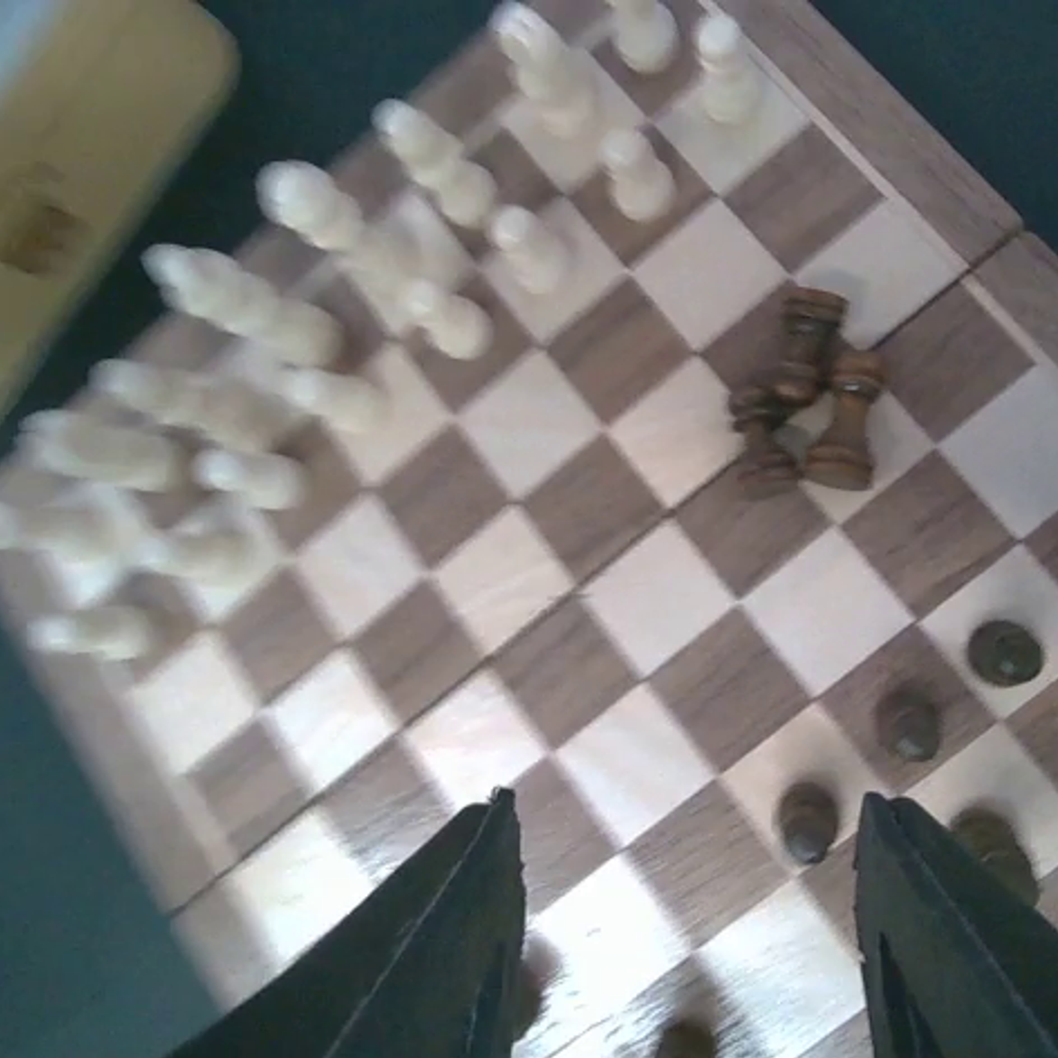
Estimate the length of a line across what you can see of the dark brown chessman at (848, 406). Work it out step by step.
Physical span ≈ 3.3 cm
Opposite edges: (835, 487), (858, 350)
Span in the image = √((858 - 835)² + (487 - 350)²) = 139 px
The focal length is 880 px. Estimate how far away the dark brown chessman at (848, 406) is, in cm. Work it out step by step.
Distance from the camera = focal length · physical span / span in the image = 880 · 3.3 / 139 = 20.9 cm
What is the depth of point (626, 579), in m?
0.22
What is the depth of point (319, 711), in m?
0.24
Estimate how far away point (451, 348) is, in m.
0.23
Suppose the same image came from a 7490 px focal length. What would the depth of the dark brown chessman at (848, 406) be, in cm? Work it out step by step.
Distance from the camera = focal length · physical span / span in the image = 7490 · 3.3 / 139 = 177.8 cm
